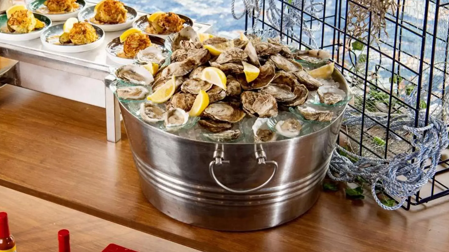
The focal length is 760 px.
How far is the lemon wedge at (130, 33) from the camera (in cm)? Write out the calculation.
Edges: (120, 40), (141, 30)
Real span: about 5.1 cm
Apparent span = sqrt((141 - 120)^2 + (40 - 30)^2) = 23 px
Distance = focal length * real span / apparent span = 760 * 5.1 / 23 = 168.5 cm
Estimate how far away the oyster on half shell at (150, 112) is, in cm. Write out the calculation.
Edges: (138, 111), (165, 111)
Real span: about 4.4 cm
Apparent span = 165 - 138 = 27 px
Distance = focal length * real span / apparent span = 760 * 4.4 / 27 = 123.9 cm
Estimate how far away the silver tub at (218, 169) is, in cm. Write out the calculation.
Edges: (119, 109), (342, 116)
Real span: about 36.8 cm
Apparent span = sqrt((342 - 119)^2 + (116 - 109)^2) = 223 px
Distance = focal length * real span / apparent span = 760 * 36.8 / 223 = 125.4 cm
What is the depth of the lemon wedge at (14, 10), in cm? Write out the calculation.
Edges: (6, 14), (24, 5)
Real span: about 4.7 cm
Apparent span = sqrt((24 - 6)^2 + (14 - 5)^2) = 20 px
Distance = focal length * real span / apparent span = 760 * 4.7 / 20 = 178.6 cm
